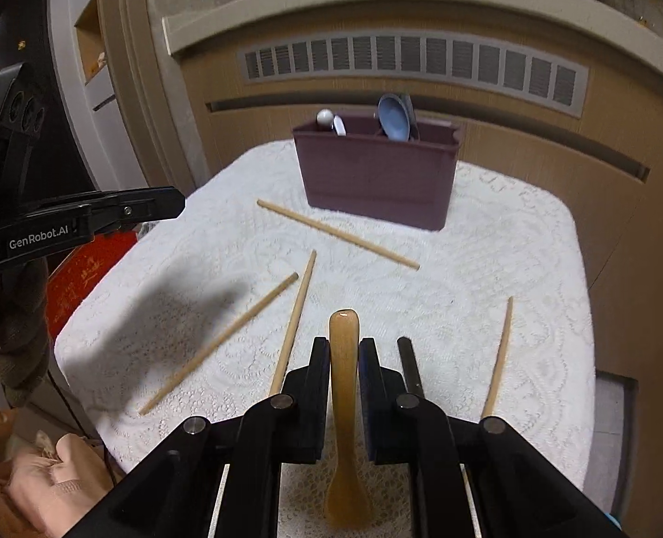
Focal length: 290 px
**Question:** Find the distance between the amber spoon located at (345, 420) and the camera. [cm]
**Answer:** 11 cm

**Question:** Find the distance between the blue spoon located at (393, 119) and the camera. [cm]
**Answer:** 30 cm

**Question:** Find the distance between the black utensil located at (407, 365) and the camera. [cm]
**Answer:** 21 cm

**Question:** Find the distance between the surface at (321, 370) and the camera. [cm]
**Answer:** 9 cm

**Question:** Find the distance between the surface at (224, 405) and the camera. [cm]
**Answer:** 20 cm

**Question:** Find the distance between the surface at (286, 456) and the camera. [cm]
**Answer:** 6 cm

